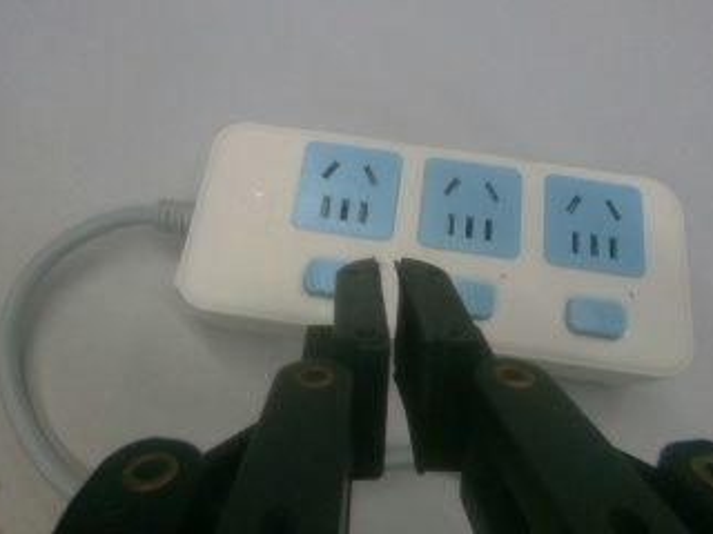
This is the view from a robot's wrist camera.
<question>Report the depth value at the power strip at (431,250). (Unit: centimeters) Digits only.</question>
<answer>16.1</answer>
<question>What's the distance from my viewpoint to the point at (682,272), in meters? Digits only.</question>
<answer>0.162</answer>
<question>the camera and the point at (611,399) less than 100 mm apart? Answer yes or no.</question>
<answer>No</answer>
